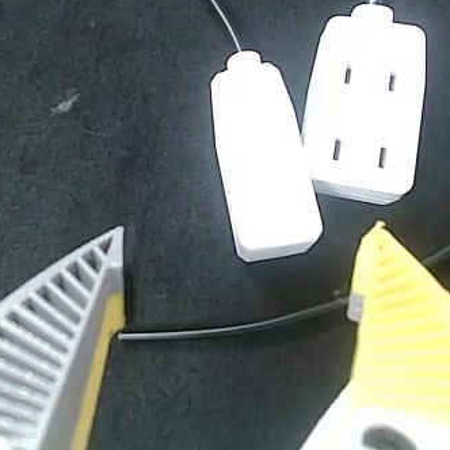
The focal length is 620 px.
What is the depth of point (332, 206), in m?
0.172
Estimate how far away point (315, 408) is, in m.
0.161
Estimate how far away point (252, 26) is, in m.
0.186
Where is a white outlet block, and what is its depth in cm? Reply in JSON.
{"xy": [365, 96], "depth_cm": 16.0}
